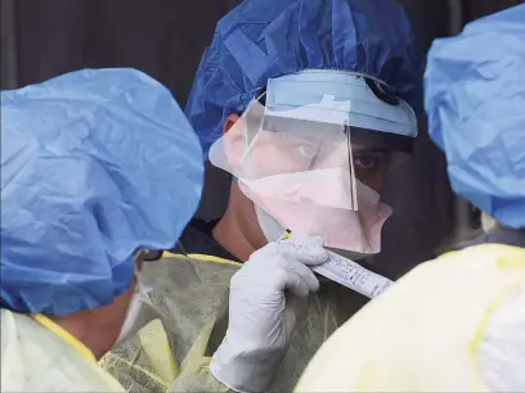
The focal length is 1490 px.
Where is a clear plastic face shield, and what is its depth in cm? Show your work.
Location: (319, 157)
Endpoints: (209, 154), (402, 159)
Apparent span = sqrt((402 - 209)^2 + (159 - 154)^2) = 193 px
Real span ≈ 19.9 cm
Distance from the camera = focal length * real span / apparent span = 1490 * 19.9 / 193 = 153.6 cm
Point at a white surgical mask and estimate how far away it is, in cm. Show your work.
Location: (319, 217)
Endpoints: (242, 189), (380, 229)
Apparent span = sqrt((380 - 242)^2 + (229 - 189)^2) = 144 px
Real span ≈ 14.6 cm
Distance from the camera = focal length * real span / apparent span = 1490 * 14.6 / 144 = 151.1 cm
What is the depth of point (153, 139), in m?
1.26
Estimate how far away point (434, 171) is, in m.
1.83
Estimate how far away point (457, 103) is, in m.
1.20
